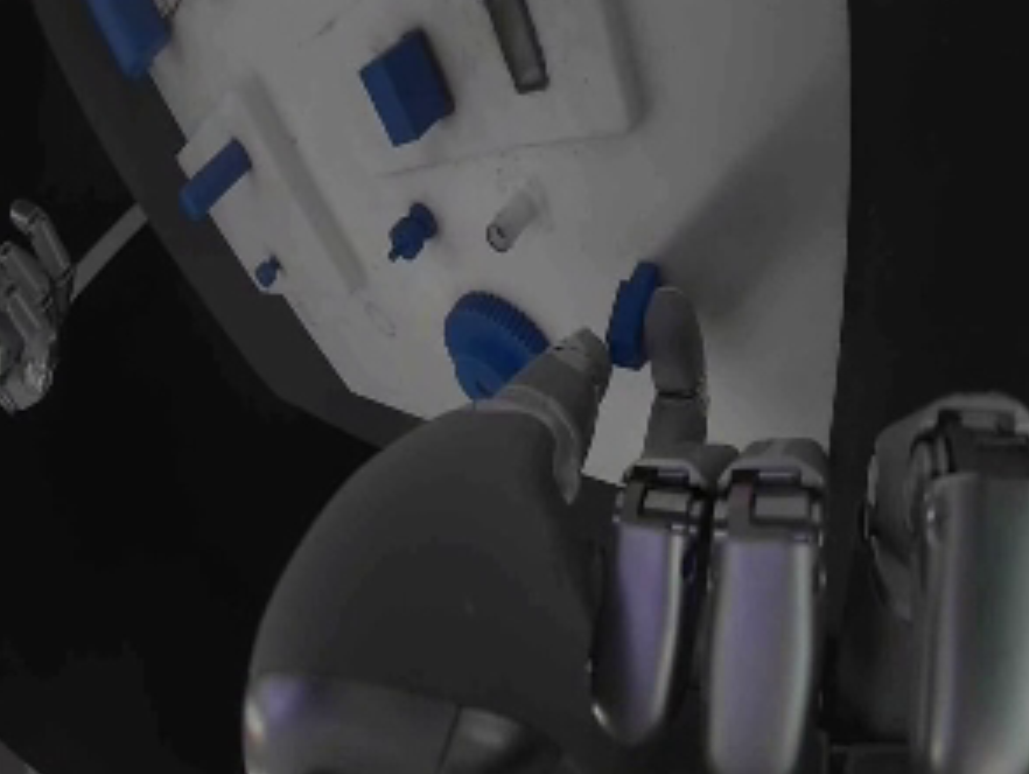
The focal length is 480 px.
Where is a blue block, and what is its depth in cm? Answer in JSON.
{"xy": [411, 96], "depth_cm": 12.0}
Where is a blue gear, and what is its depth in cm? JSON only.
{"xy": [491, 341], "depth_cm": 20.5}
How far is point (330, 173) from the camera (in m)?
0.202
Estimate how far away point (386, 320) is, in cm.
27.8
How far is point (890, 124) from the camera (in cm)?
8.8
